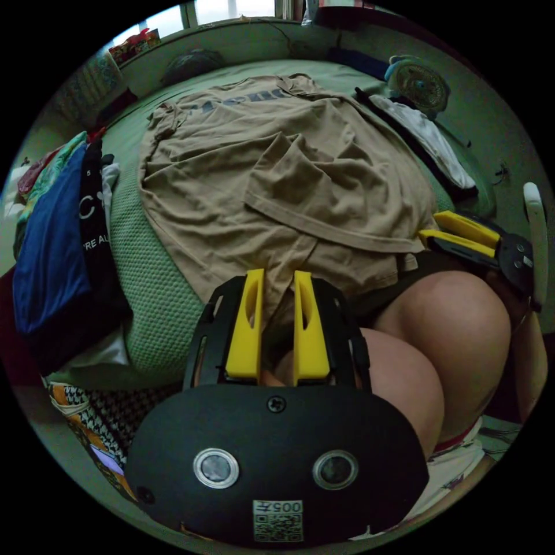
is the spot at pixel (221, 322) further away than 100 millimetres from cam
nope

Between the spot at pixel (192, 396) and the spot at pixel (257, 400), what's the distance? No need to be exact. Spell it out.
twenty-five millimetres

distance camera the spot at pixel (257, 400)
No need to be exact. Spell it out.
forty-seven millimetres

Depth of the spot at pixel (330, 322) from the viewer? No need to be exact. Spell it out.
eighty-three millimetres

I'd like the distance from the camera to the spot at pixel (233, 368). No need to be exact. Spell it out.
sixty-three millimetres

Distance from the spot at pixel (233, 368) to the spot at pixel (330, 322)? No need to be exact. Spell it out.
fifty-four millimetres

Compute the depth of the spot at pixel (324, 336) in camera coordinates. No need to be exact. Spell it out.
seventy-seven millimetres

What's the as-the-crow-flies distance from the spot at pixel (324, 336) to the spot at pixel (221, 322)? No need to be exact. Spell it out.
fifty-four millimetres

